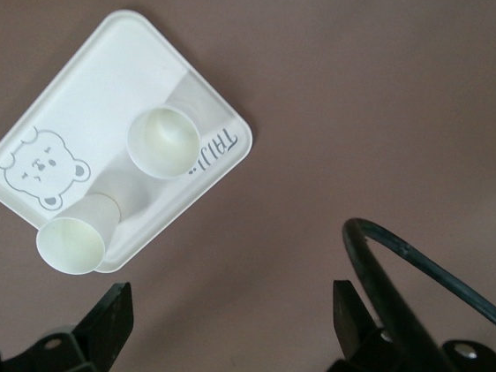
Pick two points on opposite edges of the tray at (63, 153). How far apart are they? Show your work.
Actual size: about 22.2 cm
Opposite edges: (48, 86), (178, 216)
Size in pixels = sqrt((178 - 48)^2 + (216 - 86)^2) = 184 px
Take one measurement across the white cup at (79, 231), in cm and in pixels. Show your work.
Actual size: about 7.3 cm
Opposite edges: (65, 210), (100, 262)
Size in pixels = sqrt((100 - 65)^2 + (262 - 210)^2) = 63 px
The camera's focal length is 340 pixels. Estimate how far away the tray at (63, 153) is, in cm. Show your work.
Distance from the camera = focal length * actual size / size in pixels = 340 * 22.2 / 184 = 41.0 cm
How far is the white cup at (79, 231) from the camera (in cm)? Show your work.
Distance from the camera = focal length * actual size / size in pixels = 340 * 7.3 / 63 = 39.4 cm
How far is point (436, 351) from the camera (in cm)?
7.5
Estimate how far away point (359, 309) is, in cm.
12.1
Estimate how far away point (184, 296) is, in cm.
51.6
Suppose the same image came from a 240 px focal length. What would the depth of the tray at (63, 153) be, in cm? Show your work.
Distance from the camera = focal length * actual size / size in pixels = 240 * 22.2 / 184 = 29.0 cm
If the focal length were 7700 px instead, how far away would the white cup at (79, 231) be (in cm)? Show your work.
Distance from the camera = focal length * actual size / size in pixels = 7700 * 7.3 / 63 = 892.2 cm
